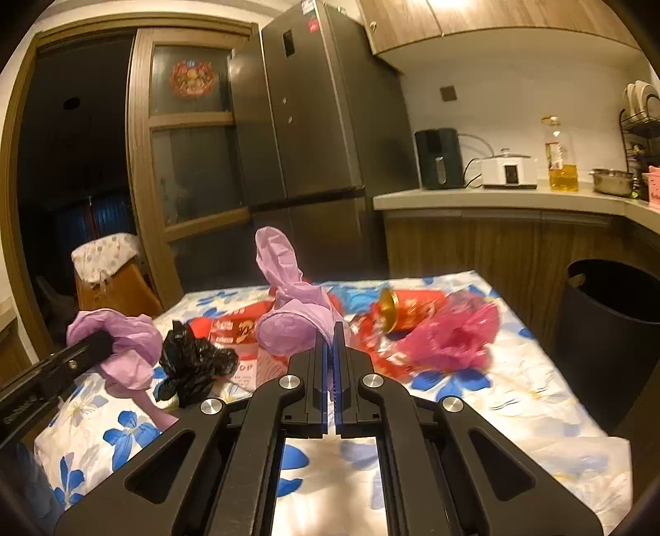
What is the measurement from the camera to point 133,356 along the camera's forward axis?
13.1 cm

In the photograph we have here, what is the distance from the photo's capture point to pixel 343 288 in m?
0.543

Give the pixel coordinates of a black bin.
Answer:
[610, 322]

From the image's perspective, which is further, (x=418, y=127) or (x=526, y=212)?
(x=418, y=127)

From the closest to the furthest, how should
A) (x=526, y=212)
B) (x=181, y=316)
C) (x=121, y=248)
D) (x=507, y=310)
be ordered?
(x=507, y=310) → (x=181, y=316) → (x=526, y=212) → (x=121, y=248)

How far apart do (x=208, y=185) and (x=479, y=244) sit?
1330mm

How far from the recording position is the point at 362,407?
0.073 metres

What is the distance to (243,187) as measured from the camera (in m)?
1.387

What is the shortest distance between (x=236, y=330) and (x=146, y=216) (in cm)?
102.9

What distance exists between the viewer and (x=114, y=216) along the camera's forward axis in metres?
2.435

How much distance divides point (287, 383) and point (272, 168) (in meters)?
1.185

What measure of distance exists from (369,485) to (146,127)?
147.0cm

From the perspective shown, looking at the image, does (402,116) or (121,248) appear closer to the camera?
(121,248)

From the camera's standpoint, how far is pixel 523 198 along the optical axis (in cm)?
61.4

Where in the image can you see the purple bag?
(285, 330)

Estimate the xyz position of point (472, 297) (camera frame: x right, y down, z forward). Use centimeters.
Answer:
(15.4, 3.0, 24.1)

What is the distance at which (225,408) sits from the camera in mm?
66

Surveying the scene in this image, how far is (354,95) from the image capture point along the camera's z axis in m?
0.850

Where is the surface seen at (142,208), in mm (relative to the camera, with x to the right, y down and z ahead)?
(-874, -288, 945)
